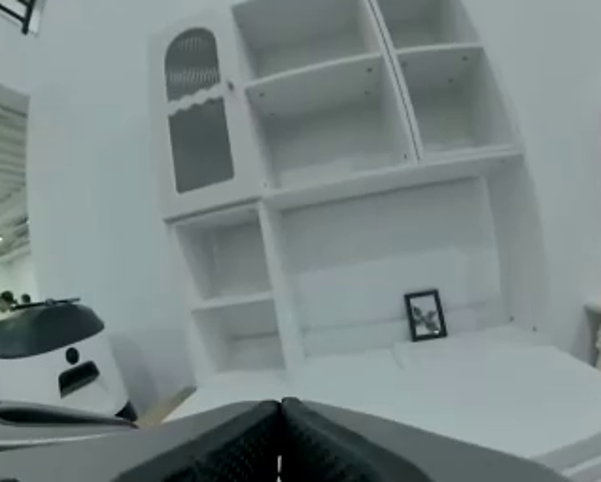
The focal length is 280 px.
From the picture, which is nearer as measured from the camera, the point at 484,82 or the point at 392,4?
the point at 484,82

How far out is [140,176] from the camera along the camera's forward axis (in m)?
1.111

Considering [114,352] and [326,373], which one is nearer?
[326,373]

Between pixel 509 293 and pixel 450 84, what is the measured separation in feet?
2.409

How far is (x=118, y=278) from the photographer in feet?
3.674

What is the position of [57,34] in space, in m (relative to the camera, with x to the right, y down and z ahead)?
(-1.544, -1.382, 1.276)

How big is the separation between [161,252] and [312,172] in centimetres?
67.8

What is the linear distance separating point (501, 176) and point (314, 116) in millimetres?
651

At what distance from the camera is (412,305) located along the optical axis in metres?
0.915

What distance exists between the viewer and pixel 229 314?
39.78 inches

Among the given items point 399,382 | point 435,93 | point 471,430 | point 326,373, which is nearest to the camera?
point 471,430

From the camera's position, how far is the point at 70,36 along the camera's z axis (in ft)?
4.084

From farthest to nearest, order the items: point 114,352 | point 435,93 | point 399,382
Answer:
1. point 114,352
2. point 435,93
3. point 399,382

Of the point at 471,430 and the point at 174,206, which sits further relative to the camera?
the point at 174,206

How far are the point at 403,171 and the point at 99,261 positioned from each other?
51.06 inches

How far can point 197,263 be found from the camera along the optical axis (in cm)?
88.1

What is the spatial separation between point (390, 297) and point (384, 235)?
0.693 feet

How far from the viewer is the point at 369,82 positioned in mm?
844

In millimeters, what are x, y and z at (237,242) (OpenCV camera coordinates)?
(-226, 6, 1004)

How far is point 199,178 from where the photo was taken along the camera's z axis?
77.0 cm

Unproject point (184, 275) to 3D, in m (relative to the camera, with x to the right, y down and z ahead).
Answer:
(-0.345, 0.100, 0.802)

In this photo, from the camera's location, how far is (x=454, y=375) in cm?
62.0

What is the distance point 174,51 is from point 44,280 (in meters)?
1.352
